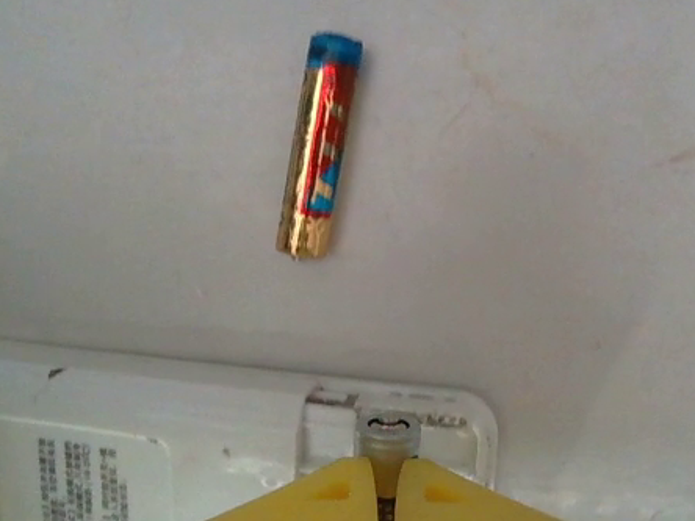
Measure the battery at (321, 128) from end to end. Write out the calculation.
Real size ≈ 4.1 cm
Edges: (299, 257), (338, 35)
Size in pixels = sqrt((338 - 299)^2 + (257 - 35)^2) = 225 px
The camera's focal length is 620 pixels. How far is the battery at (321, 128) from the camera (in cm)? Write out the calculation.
Depth = focal length * real size / size in pixels = 620 * 4.1 / 225 = 11.3 cm
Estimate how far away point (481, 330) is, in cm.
11.9
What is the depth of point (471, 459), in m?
0.113
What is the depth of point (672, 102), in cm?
10.7
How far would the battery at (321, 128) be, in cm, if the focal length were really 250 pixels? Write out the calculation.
Depth = focal length * real size / size in pixels = 250 * 4.1 / 225 = 4.6 cm
